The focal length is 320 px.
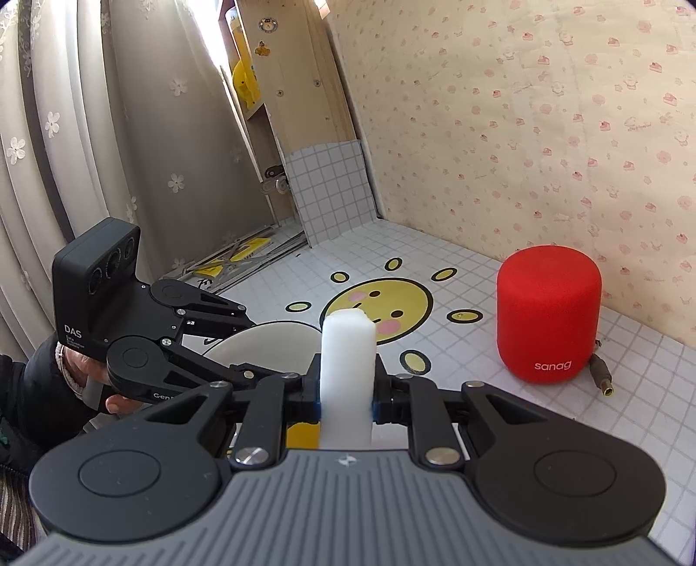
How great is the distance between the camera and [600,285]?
160 millimetres

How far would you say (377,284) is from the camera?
1.263ft

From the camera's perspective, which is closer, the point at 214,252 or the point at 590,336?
the point at 590,336

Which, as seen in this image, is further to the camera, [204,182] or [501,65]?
[204,182]

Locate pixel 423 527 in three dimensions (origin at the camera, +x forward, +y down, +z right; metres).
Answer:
(0.037, 0.036, 0.011)

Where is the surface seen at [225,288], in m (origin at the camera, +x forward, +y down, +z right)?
(0.489, 0.008, -0.195)

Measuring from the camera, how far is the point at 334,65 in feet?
1.476

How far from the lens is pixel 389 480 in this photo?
0.048 meters

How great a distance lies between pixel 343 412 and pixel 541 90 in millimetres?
280

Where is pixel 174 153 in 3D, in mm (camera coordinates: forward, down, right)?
(536, -256, -342)

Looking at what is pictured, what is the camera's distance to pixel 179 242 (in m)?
0.631

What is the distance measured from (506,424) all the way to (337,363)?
55 millimetres

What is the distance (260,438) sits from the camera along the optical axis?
2.42 inches

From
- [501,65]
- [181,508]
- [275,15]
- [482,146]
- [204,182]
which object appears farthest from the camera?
[204,182]

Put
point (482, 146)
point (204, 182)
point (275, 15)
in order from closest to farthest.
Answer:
point (482, 146)
point (275, 15)
point (204, 182)

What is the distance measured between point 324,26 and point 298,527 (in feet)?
1.972

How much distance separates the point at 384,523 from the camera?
3.8cm

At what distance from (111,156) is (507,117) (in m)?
0.570

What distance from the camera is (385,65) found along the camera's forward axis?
0.349m

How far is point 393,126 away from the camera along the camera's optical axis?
415 mm

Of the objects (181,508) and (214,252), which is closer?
(181,508)

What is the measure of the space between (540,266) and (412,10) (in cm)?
31.1

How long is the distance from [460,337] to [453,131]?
0.226m
